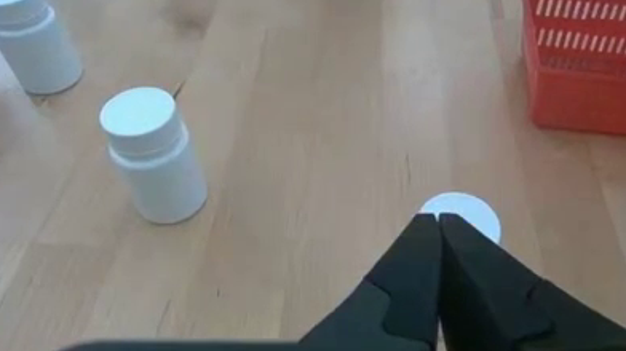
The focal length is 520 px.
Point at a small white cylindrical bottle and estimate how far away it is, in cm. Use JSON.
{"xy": [154, 158], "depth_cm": 26.2}
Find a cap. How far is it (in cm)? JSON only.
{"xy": [139, 117], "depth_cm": 25.7}
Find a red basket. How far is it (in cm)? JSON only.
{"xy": [586, 19], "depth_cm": 40.2}
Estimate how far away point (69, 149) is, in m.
0.333
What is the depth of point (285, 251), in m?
0.290
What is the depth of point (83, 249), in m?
0.284
